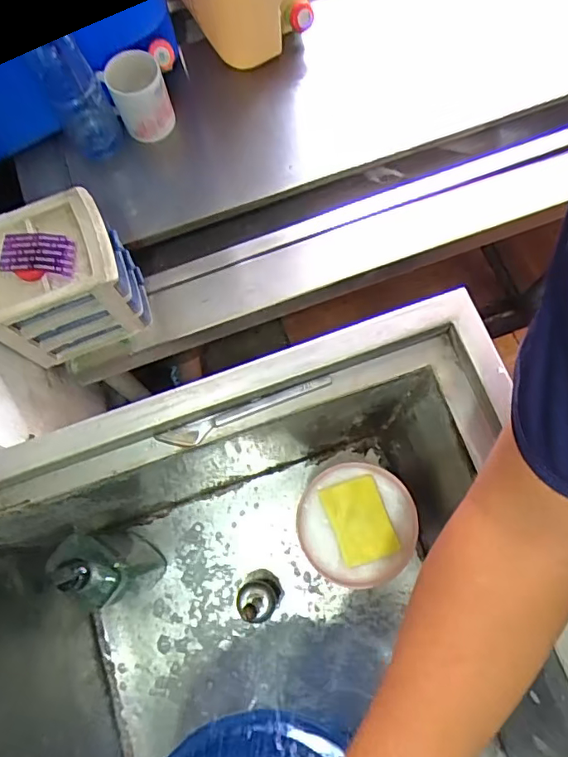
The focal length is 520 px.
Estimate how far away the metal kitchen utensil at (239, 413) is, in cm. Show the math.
Endpoints: (162, 443), (332, 382)
Actual span ≈ 16.5 cm
Span in the image = √((332 − 162)² + (443 − 382)²) = 181 px
Depth = focal length × actual span / span in the image = 520 × 16.5 / 181 = 47.4 cm
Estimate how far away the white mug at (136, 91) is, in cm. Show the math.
Endpoints: (119, 53), (164, 139)
Actual span ≈ 14.7 cm
Span in the image = √((164 − 119)² + (139 − 53)²) = 97 px
Depth = focal length × actual span / span in the image = 520 × 14.7 / 97 = 78.8 cm
